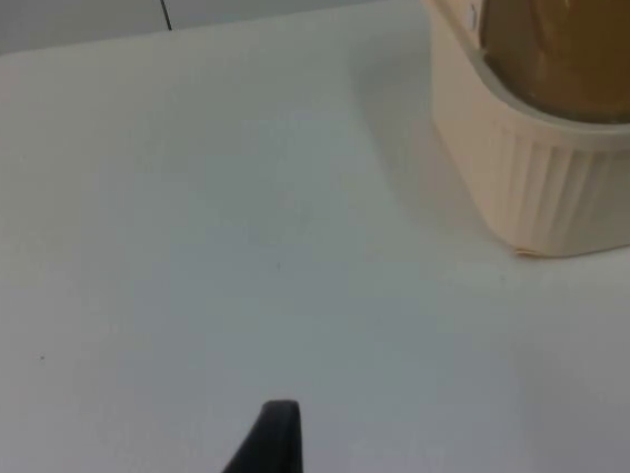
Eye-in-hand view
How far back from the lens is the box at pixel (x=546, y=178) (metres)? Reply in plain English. 0.44m from the camera.
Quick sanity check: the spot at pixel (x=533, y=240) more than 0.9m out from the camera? No
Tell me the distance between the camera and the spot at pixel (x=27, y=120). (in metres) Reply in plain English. 0.66m from the camera.
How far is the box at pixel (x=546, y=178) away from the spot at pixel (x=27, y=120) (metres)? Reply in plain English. Roughly 0.48m in a straight line.
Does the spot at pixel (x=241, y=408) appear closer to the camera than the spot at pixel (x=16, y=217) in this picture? Yes
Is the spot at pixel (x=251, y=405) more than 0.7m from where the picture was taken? No
